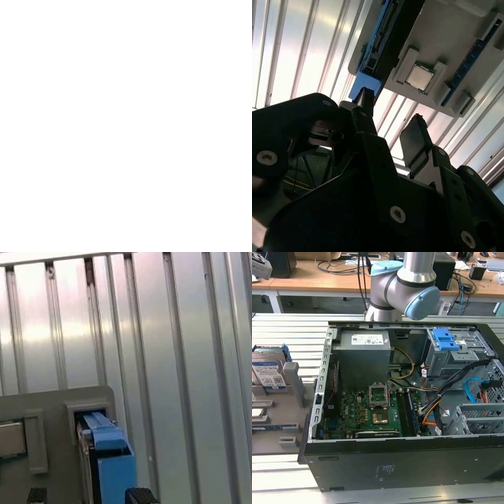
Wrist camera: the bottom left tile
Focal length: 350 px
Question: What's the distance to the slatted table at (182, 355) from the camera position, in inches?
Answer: Depth: 14.6 in.

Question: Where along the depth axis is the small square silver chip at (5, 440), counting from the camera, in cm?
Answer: That's 31.7 cm.

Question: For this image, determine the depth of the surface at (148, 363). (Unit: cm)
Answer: 36.1 cm, roughly.

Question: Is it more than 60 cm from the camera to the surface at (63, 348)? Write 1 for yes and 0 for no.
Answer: 0

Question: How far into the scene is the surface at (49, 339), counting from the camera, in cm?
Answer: It's 34.3 cm away.

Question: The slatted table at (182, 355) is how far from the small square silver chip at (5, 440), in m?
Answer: My estimate is 0.195 m.

